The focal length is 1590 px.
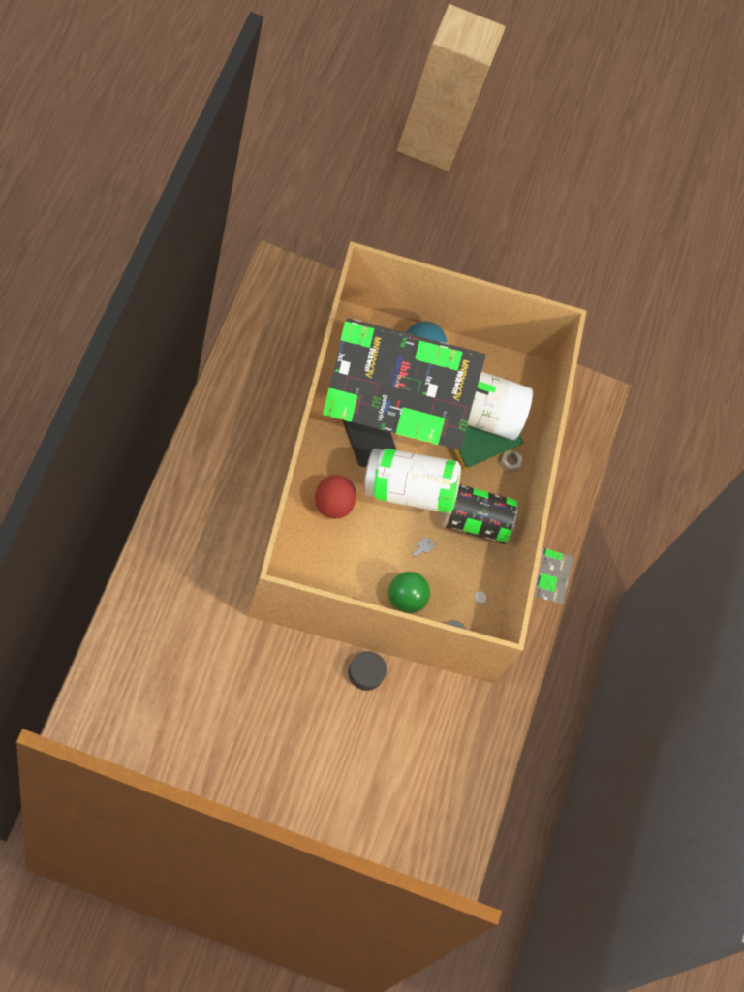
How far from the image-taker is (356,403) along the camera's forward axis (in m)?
2.490

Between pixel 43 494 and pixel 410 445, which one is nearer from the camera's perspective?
pixel 43 494

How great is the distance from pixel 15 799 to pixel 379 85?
198.6cm

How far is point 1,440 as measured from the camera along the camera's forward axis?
3389mm

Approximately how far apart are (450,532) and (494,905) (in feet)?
3.232

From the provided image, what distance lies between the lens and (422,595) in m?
2.459

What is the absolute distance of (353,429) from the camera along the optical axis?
2608mm

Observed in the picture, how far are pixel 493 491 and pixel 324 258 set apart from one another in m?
1.264

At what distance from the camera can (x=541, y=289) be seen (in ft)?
12.442

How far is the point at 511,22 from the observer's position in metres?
4.098

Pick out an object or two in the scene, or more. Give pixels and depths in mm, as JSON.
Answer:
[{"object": "jar", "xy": [413, 480], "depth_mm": 2452}, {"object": "nut", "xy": [511, 455], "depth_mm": 2642}]

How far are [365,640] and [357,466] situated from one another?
0.309 meters

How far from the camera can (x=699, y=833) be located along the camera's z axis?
2.343 m

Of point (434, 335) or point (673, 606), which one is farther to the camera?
point (673, 606)

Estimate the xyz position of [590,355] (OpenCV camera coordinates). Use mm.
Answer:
(513, -331, 3745)

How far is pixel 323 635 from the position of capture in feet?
8.085

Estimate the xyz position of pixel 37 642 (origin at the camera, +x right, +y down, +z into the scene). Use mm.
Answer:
(-510, 224, 2428)

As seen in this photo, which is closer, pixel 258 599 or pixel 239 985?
pixel 258 599
